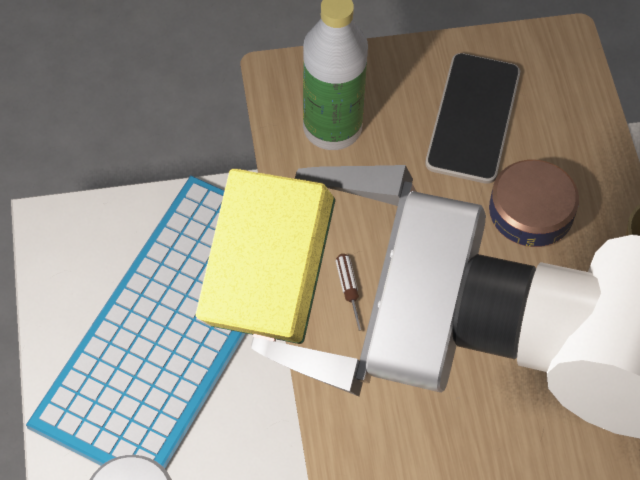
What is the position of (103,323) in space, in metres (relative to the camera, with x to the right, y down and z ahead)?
(-0.203, 0.078, 1.319)

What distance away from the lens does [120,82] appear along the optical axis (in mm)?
2358

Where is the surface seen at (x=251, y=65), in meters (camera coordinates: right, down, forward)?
(-0.073, -0.185, 1.493)

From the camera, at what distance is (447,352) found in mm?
901

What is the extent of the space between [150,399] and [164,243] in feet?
0.537

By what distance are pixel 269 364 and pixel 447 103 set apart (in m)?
0.344

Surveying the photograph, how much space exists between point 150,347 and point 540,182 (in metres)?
0.412

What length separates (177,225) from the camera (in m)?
1.374

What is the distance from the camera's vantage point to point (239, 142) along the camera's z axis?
2301 millimetres

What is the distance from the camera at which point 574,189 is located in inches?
54.33

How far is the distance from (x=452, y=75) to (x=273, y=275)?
608 mm

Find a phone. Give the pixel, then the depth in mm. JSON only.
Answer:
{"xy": [473, 118], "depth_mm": 1453}

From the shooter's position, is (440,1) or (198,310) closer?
(198,310)

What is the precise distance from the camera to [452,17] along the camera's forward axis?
243.7cm

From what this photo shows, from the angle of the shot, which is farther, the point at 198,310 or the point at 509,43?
the point at 509,43

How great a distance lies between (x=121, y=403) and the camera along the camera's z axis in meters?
1.279

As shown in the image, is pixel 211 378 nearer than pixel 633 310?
No

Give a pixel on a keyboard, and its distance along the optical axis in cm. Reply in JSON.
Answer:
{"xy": [145, 347], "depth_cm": 130.8}

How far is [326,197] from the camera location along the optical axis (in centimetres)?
94.5
